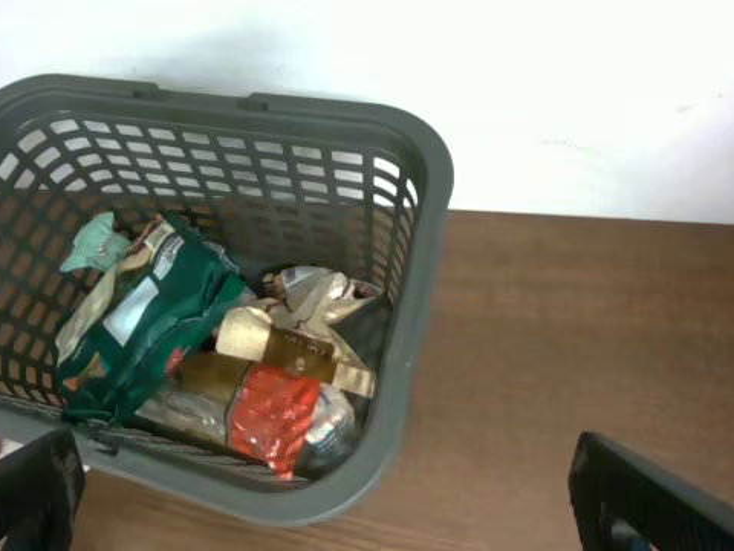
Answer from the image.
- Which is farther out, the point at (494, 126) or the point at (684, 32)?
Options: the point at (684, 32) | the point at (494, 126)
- the point at (494, 126)
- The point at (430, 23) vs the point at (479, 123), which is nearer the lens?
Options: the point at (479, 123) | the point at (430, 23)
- the point at (430, 23)
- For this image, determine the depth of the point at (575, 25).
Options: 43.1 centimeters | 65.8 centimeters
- 43.1 centimeters
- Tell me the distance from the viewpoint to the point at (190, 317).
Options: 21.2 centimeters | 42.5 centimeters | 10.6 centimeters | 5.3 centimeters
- 42.5 centimeters
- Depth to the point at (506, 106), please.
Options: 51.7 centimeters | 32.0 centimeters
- 51.7 centimeters
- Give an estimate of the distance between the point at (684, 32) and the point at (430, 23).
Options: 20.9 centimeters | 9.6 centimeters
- 20.9 centimeters
